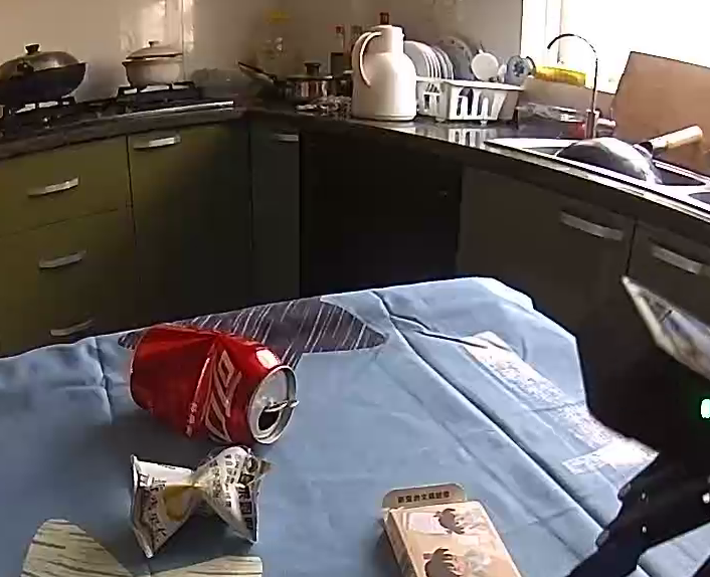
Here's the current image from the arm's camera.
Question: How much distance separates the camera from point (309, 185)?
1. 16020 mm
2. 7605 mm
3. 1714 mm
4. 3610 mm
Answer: 3

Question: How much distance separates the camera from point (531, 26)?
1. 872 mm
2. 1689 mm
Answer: 2

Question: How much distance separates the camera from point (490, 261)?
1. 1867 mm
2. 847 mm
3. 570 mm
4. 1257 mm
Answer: 4

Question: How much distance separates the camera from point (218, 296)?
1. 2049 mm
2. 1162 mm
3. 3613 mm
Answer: 1

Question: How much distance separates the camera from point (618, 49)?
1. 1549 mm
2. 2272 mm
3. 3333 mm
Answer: 1

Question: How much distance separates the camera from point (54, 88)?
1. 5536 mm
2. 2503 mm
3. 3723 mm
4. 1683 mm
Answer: 4

